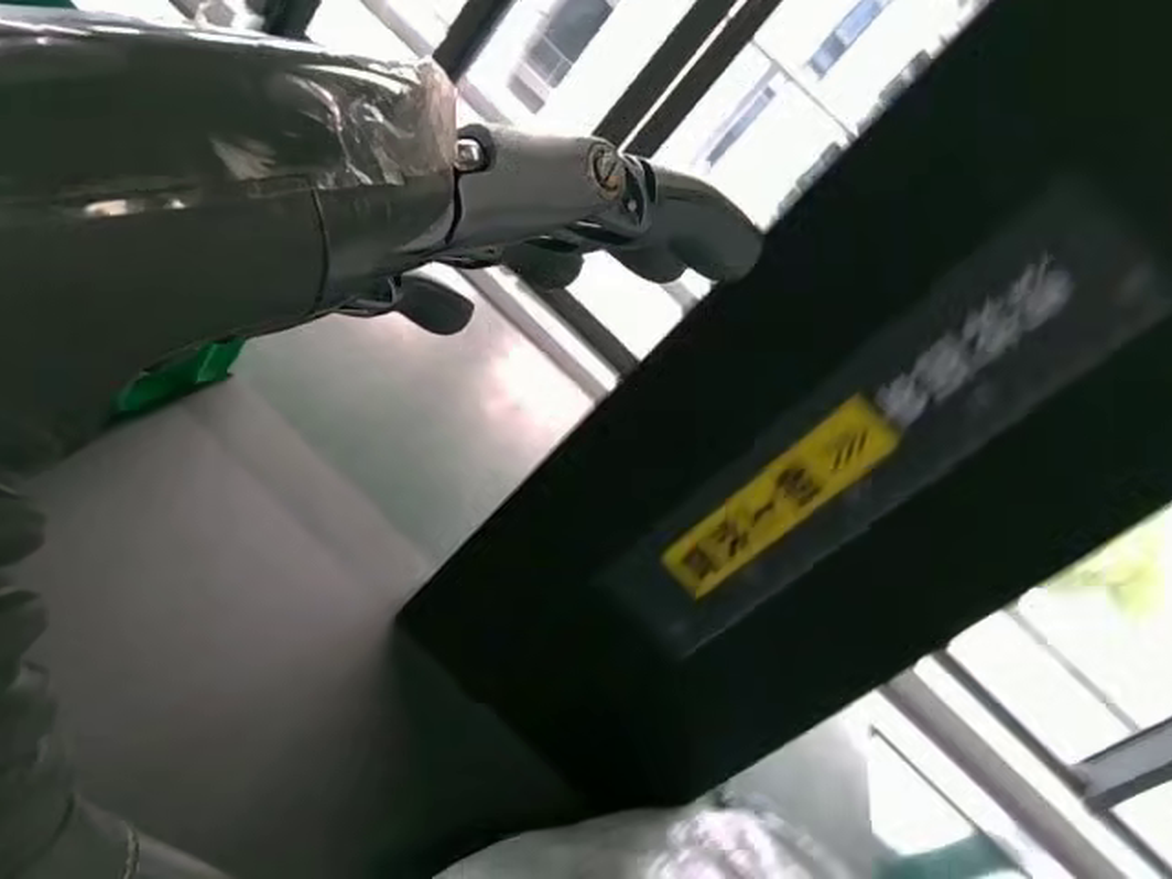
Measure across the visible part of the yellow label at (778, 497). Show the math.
Real span ≈ 2.3 cm
Endpoints: (758, 472), (799, 522)
Span in pixels = sqrt((799 - 758)^2 + (522 - 472)^2) = 65 px
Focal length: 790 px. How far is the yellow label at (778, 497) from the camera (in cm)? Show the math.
Depth = focal length * real span / span in pixels = 790 * 2.3 / 65 = 28.0 cm
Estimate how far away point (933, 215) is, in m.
0.232
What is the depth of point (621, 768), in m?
0.361
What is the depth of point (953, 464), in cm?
25.5
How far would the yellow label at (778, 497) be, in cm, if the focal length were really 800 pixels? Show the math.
Depth = focal length * real span / span in pixels = 800 * 2.3 / 65 = 28.3 cm
